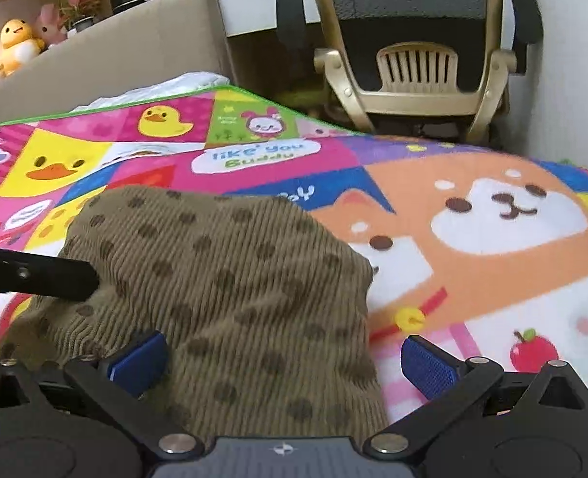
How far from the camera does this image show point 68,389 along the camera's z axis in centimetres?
7.2

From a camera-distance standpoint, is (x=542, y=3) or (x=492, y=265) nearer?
(x=492, y=265)

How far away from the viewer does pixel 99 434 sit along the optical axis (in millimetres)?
51

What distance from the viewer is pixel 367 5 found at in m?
0.719

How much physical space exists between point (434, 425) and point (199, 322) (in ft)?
0.330

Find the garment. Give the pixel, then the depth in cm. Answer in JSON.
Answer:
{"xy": [230, 283], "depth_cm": 14.6}

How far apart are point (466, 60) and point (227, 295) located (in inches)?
34.93

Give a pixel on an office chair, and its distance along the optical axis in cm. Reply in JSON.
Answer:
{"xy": [418, 47], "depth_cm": 75.4}

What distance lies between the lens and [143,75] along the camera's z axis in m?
1.167

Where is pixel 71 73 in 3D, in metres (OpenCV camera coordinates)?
(-0.935, -0.713, 1.193)

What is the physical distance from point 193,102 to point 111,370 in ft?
2.611

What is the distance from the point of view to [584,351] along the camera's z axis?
0.145 m

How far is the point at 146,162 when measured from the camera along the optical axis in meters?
0.446

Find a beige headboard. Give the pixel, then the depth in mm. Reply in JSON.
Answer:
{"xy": [110, 52], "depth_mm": 1127}

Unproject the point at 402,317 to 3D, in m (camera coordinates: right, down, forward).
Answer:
(0.060, 0.042, 0.188)

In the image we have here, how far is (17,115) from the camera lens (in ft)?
4.454

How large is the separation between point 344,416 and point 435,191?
0.219 m

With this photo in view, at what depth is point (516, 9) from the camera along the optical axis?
61.3cm

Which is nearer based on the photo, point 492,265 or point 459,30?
point 492,265
